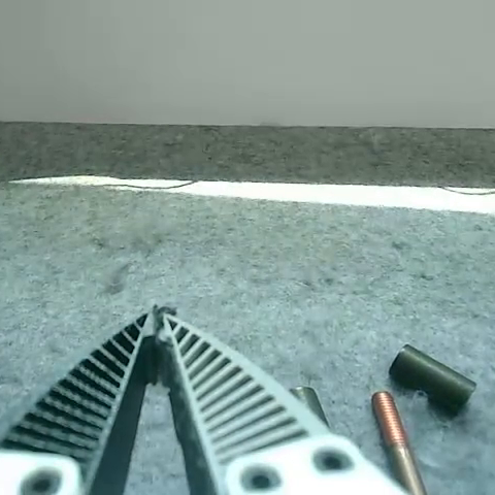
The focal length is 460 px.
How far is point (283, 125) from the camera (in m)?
0.45
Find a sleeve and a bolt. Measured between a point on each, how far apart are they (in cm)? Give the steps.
Sleeve: pixel (431, 377), depth ≈ 22.0 cm
Bolt: pixel (395, 438), depth ≈ 20.4 cm
Difference across the image ≈ 3.3 cm
Depth difference = 22.0 - 20.4 = 1.6 cm
Straight-line distance = sqrt(difference across the image^2 + depth difference^2) = sqrt(3.3^2 + 1.6^2) = 3.7 cm
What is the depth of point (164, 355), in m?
0.12
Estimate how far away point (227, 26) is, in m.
0.40
